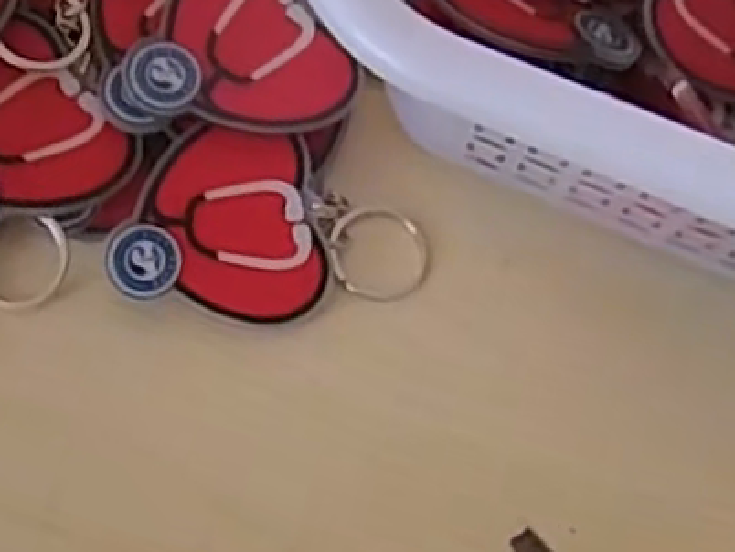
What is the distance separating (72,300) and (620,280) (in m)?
0.13

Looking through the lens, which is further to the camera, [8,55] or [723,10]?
[723,10]

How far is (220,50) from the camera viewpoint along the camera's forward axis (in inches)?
10.69

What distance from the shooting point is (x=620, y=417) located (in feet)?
0.90

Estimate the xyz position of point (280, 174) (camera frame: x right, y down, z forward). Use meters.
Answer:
(-0.021, -0.025, 0.275)

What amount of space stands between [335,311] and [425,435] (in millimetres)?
36

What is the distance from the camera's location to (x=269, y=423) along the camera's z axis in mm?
262

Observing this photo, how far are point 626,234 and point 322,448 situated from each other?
0.09 meters

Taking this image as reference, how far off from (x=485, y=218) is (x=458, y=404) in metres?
0.05

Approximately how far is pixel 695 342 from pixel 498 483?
6.0 centimetres

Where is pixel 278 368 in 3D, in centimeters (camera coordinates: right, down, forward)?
(-2.1, 2.1, 26.7)

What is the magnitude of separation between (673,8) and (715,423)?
10.3 centimetres

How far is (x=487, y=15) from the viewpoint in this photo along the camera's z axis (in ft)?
0.90

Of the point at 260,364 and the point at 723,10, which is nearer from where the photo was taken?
the point at 260,364

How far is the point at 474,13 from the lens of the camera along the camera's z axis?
0.896ft

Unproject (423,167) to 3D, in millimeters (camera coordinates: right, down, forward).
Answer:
(14, -28, 290)

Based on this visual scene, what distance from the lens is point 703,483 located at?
0.27 metres

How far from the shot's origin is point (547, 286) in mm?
282

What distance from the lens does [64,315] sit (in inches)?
10.43

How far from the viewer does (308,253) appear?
275 mm
